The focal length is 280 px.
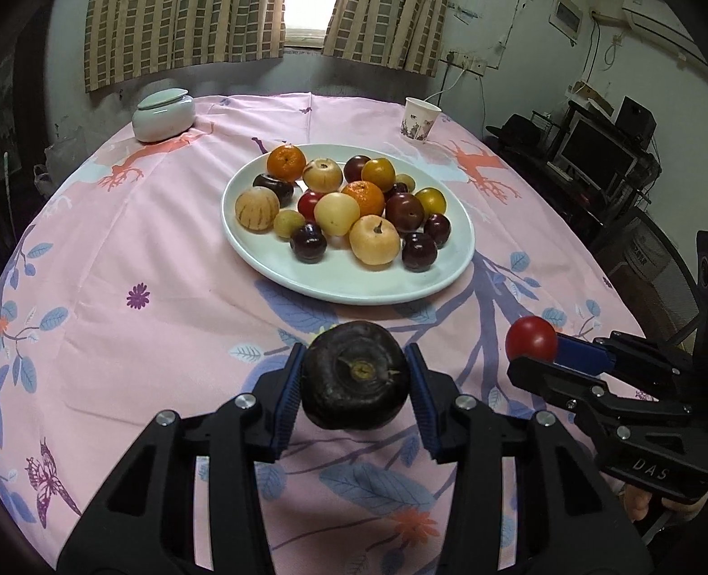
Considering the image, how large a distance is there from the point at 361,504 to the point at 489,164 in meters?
0.568

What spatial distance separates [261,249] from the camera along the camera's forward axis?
0.230m

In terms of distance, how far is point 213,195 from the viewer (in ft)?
0.922

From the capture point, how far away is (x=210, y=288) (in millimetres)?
205

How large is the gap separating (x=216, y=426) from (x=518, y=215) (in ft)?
1.461

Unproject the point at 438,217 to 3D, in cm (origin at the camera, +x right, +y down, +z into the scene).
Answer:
(8.5, -6.9, 26.2)

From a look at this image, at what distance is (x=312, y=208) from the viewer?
25.2 centimetres

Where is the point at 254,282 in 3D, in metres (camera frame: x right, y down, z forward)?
(-0.081, -0.004, 0.216)

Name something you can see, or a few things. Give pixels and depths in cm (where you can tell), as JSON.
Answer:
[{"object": "white plate", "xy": [355, 280], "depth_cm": 23.1}, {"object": "paper cup", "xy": [420, 118], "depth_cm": 44.0}, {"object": "monitor", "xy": [594, 155]}, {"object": "dark purple round fruit", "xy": [355, 380], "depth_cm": 10.0}, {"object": "pink floral cloth", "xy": [152, 272], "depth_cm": 20.2}, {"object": "lidded pale ceramic jar", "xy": [163, 112], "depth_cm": 33.9}]

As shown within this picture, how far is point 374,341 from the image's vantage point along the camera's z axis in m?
0.113

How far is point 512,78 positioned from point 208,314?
161.2 cm

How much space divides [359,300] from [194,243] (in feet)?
0.562

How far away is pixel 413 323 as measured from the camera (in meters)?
0.219

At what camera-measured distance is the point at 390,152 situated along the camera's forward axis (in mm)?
432

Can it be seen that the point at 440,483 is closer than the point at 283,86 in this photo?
Yes

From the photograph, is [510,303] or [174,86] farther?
[174,86]

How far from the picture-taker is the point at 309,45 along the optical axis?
0.780 meters

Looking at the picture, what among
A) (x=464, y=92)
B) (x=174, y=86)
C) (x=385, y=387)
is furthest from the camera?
(x=464, y=92)
